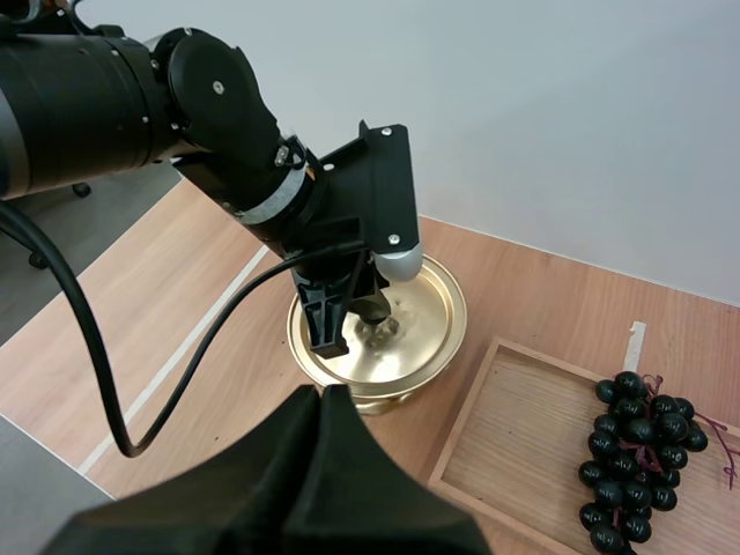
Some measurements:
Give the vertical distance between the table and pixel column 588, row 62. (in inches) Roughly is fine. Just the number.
9
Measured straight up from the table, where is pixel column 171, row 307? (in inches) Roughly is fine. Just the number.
0
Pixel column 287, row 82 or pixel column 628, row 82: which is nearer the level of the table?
pixel column 287, row 82
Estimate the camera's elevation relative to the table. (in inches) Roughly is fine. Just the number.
17
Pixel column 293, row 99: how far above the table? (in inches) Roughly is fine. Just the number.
6
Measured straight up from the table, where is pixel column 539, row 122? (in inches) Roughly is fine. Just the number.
7
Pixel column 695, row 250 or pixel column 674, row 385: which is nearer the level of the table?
pixel column 674, row 385
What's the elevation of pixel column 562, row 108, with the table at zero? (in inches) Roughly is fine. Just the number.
8
